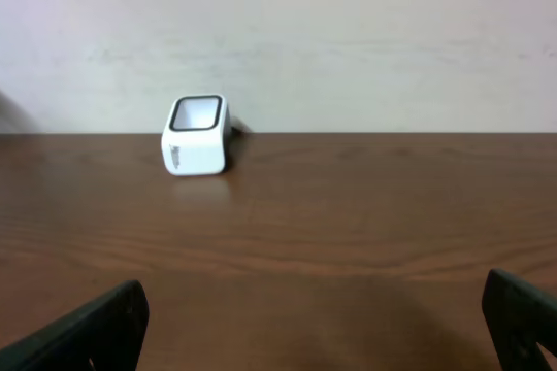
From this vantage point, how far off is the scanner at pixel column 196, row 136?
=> Approximately 46.3 centimeters.
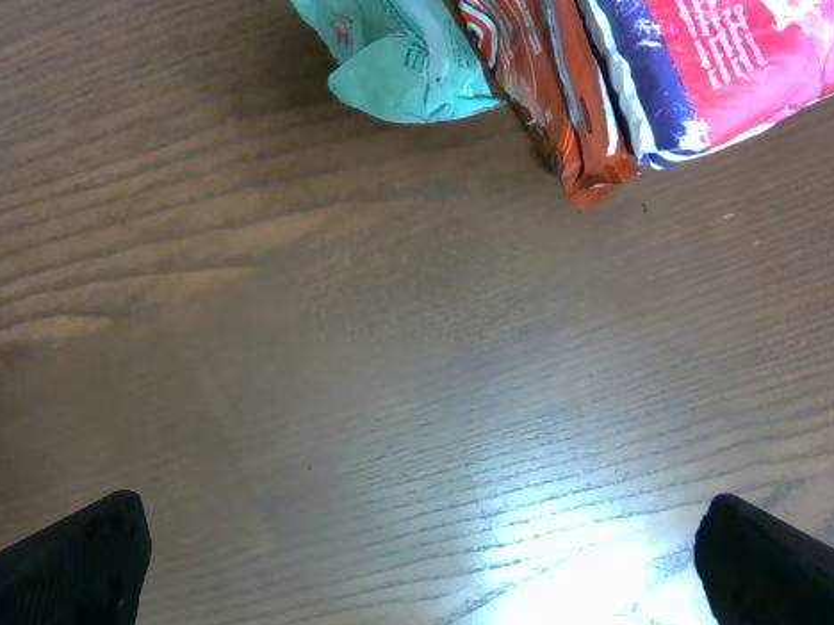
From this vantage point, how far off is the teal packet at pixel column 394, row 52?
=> Approximately 21.7 centimeters.
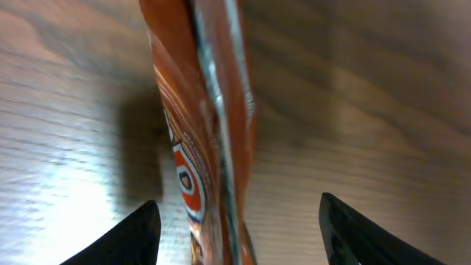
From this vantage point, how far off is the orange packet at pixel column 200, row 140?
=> Approximately 9.0 centimeters.
